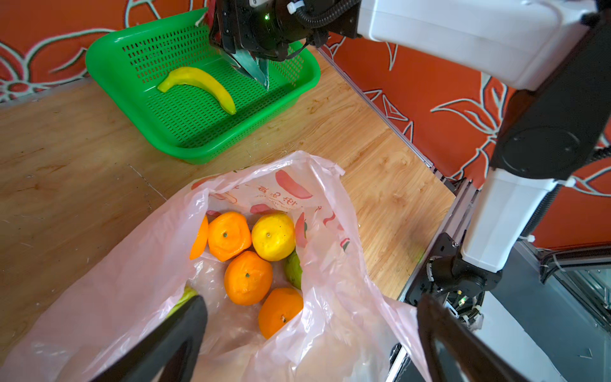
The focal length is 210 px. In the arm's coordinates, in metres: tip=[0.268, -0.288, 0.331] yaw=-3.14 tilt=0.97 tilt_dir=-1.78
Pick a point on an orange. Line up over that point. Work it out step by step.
Orange: pixel (249, 273)
Going straight down, the gripper lands at: (256, 303)
Gap right in the picture ≈ -0.016 m
Gap up in the picture ≈ 0.039 m
Picture right, in the arm's axes = (cos(yaw), sin(yaw)) = (cos(-3.14), sin(-3.14)) = (-1.000, -0.002)
Picture up, in the arm's axes = (-sin(yaw), cos(yaw)) = (0.002, -1.000)
Move = gap right · picture right + gap up · picture up = -0.016 · (-1.000, -0.002) + 0.039 · (0.002, -1.000) = (0.016, -0.039) m
Goal = tip + move = (0.268, -0.288) + (0.016, -0.039) = (0.284, -0.327) m
Distance to move = √(0.016² + (-0.039)²) = 0.042 m
Lined up before the move (within 0.02 m)? 0.042 ≥ 0.02, so no
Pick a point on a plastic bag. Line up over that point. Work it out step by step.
Plastic bag: pixel (334, 344)
Going straight down, the gripper lands at: (256, 303)
Gap right in the picture ≈ 0.073 m
Gap up in the picture ≈ -0.035 m
Picture right, in the arm's axes = (cos(yaw), sin(yaw)) = (cos(-3.14), sin(-3.14)) = (-1.000, -0.002)
Picture up, in the arm's axes = (-sin(yaw), cos(yaw)) = (0.002, -1.000)
Move = gap right · picture right + gap up · picture up = 0.073 · (-1.000, -0.002) + (-0.035) · (0.002, -1.000) = (-0.073, 0.035) m
Goal = tip + move = (0.268, -0.288) + (-0.073, 0.035) = (0.195, -0.253) m
Distance to move = √((-0.073)² + 0.035²) = 0.081 m
Lined up before the move (within 0.02 m)? 0.081 ≥ 0.02, so no
